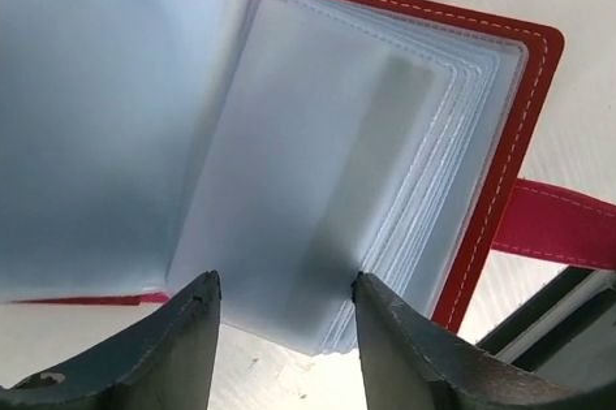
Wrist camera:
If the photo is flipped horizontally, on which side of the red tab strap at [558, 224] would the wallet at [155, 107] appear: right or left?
right

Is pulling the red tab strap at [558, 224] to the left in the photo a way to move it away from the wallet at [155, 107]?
no

